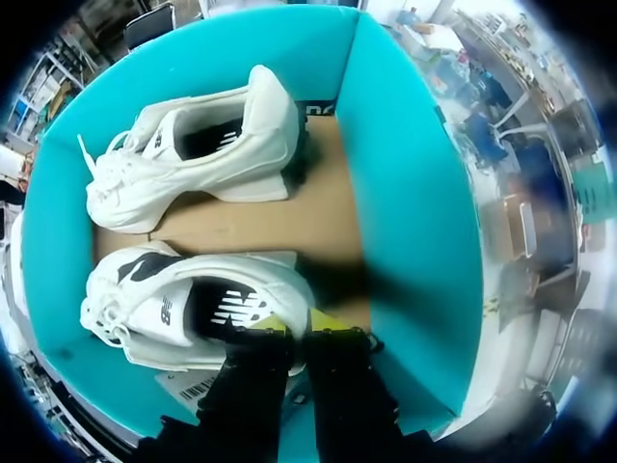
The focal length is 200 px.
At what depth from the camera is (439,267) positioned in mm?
88

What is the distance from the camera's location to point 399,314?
0.135 meters

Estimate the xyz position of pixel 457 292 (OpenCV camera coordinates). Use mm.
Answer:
(74, 28, 73)

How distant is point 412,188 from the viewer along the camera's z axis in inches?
4.12

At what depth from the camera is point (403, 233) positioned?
0.401 feet

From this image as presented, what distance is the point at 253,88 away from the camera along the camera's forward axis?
3.99 inches

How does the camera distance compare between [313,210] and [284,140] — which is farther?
[313,210]

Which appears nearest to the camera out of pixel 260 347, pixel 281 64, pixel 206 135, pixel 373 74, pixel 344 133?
pixel 260 347

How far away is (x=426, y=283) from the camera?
100 millimetres

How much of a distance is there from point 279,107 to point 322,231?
0.130 metres

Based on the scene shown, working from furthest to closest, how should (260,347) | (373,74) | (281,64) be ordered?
(281,64), (373,74), (260,347)

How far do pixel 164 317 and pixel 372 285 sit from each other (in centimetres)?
18.5

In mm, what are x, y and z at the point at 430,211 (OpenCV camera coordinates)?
(67, -12, 91)

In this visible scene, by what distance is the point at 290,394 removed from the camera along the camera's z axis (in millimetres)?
112

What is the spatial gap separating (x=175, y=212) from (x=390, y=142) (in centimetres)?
22.8

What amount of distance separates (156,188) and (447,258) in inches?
7.76

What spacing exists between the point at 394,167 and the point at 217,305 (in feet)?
0.555

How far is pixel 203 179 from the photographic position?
138mm

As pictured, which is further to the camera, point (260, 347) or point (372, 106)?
point (372, 106)

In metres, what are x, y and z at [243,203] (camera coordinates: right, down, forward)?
(-0.062, -0.033, 0.208)

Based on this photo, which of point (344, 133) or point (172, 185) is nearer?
point (172, 185)

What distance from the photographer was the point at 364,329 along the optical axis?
0.197 metres

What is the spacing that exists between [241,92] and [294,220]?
13.4 cm
